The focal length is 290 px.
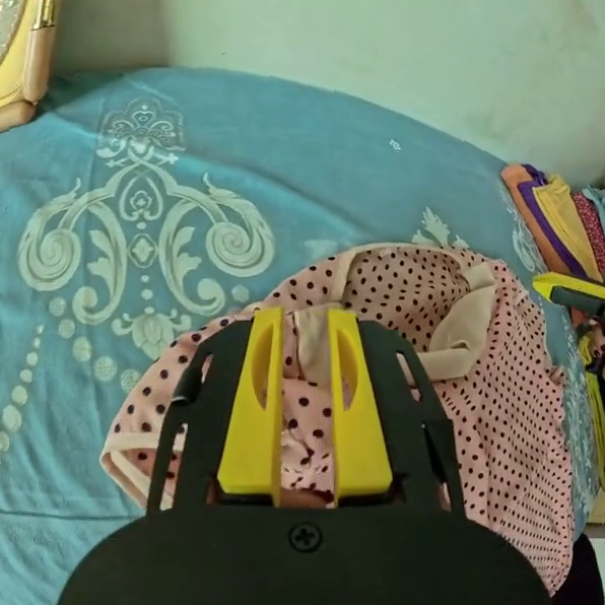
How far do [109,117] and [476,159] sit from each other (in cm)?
77.5

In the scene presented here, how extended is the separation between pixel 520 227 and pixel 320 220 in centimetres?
57.8

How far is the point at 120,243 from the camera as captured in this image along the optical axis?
230 mm

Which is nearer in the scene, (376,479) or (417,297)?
(376,479)

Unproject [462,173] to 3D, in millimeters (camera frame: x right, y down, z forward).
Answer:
(342, -283, 524)

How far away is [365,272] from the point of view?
30.4 centimetres

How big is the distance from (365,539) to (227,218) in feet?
0.937

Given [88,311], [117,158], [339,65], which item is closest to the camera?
[88,311]

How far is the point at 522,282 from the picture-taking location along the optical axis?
47.2 cm

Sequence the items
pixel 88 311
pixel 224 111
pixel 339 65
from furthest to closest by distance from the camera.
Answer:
pixel 339 65
pixel 224 111
pixel 88 311

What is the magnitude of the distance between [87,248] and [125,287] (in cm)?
5.8

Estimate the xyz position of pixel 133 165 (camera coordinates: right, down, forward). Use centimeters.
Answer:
(-18.4, -15.1, 26.1)

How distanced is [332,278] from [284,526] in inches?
9.62

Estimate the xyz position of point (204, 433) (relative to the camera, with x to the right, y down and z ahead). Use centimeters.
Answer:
(-2.7, 3.5, 6.9)

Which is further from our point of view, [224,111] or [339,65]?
[339,65]

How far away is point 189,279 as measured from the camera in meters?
0.244

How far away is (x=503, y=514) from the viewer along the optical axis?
0.840 ft

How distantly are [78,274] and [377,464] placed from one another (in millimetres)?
268

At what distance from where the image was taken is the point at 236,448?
2.62 inches

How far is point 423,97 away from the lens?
51.1 cm

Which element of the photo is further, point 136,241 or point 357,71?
point 357,71

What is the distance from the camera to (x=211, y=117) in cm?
32.4

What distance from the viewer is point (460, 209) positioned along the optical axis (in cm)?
45.9
